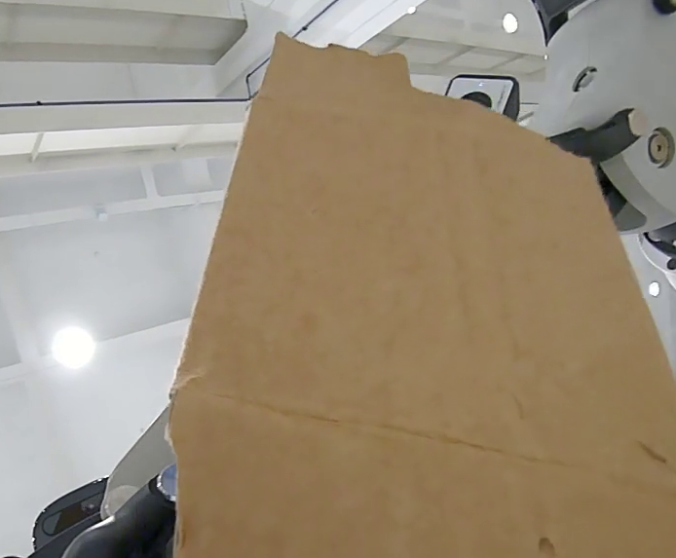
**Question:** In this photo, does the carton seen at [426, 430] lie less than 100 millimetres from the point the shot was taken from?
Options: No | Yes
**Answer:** Yes

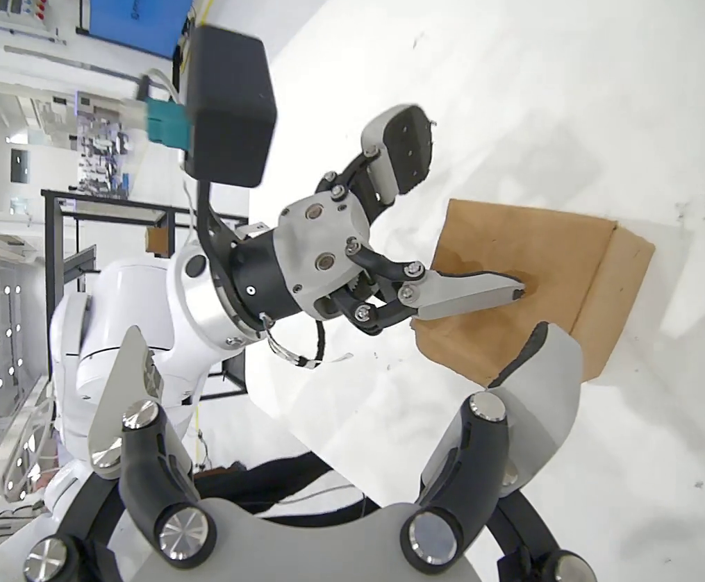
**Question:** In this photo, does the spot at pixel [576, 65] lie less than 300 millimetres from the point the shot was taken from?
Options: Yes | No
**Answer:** Yes

